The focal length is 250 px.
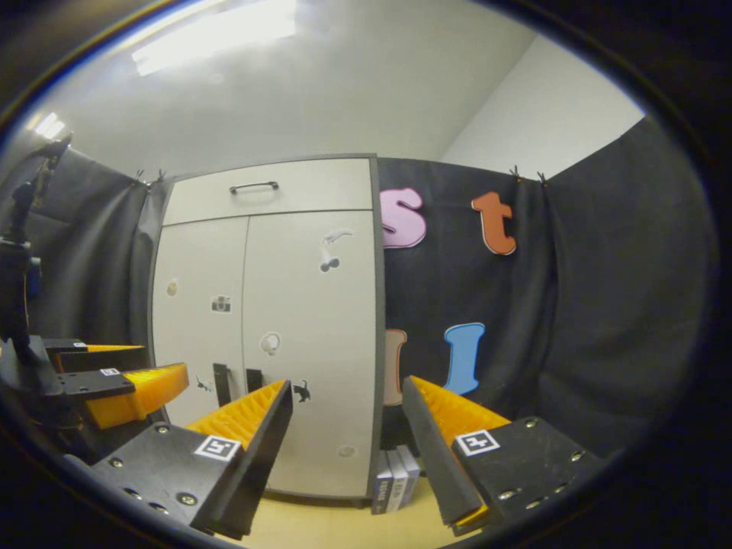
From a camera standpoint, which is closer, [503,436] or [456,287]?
[503,436]

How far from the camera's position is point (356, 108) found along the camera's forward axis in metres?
1.596

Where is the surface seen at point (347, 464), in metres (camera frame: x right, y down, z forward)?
(-0.027, 0.462, 0.374)

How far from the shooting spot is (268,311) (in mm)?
419

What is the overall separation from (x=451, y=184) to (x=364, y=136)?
159.2 cm

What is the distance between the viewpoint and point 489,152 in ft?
4.970

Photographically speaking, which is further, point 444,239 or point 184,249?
point 444,239

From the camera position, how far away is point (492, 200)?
0.839 m

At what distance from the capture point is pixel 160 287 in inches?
16.03

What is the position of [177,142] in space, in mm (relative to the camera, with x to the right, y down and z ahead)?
(-1648, -1378, 1399)

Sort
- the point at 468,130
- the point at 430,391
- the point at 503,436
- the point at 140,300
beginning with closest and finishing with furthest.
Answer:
the point at 503,436 < the point at 430,391 < the point at 140,300 < the point at 468,130

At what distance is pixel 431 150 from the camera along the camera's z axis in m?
2.248

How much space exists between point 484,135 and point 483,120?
20.7cm

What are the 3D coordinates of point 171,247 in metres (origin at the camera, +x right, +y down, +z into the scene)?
(-0.443, -0.075, 0.431)

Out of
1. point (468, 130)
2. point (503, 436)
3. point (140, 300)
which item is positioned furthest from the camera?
point (468, 130)

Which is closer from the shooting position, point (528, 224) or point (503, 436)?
point (503, 436)

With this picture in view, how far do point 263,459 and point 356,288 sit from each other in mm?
376

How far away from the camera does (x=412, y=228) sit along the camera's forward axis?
2.574 ft

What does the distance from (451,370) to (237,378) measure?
0.655 m

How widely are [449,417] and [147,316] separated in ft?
1.977

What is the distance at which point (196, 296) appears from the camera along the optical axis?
0.415m

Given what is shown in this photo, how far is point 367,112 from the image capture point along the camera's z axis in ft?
5.430

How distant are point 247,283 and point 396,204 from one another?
574mm
